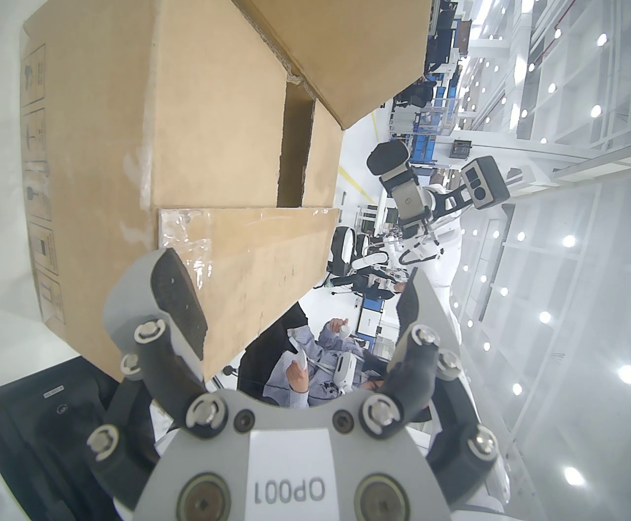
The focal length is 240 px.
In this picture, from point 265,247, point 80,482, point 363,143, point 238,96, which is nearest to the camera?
point 238,96

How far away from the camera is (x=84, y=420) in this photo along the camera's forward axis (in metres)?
0.517

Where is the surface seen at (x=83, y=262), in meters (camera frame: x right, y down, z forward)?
(-0.126, 0.003, 0.131)

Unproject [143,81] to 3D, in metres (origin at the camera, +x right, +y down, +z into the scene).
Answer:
(-0.069, -0.077, 0.097)

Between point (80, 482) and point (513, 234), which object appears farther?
point (513, 234)

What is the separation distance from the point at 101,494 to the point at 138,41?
811mm

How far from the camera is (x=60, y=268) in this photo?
142mm

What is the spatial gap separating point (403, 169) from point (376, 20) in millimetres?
193

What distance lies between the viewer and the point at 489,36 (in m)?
5.001

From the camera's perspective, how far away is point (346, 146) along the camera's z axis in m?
3.517

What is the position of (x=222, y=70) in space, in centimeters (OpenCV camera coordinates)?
(-4.2, -10.2, 12.4)

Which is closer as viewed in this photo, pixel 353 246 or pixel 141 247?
pixel 141 247

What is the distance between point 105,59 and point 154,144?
5.0 centimetres

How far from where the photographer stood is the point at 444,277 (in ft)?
1.616

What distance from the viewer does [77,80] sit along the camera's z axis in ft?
0.349

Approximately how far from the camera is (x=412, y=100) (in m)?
5.375

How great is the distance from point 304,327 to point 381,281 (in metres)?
3.108

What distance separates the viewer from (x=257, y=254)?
0.621ft

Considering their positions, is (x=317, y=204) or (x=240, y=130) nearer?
(x=240, y=130)

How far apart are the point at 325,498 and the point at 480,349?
28.230 ft

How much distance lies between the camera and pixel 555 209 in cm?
482.2

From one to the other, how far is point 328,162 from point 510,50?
27.083 feet

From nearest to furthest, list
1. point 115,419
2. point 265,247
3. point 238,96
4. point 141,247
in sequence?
1. point 115,419
2. point 141,247
3. point 238,96
4. point 265,247
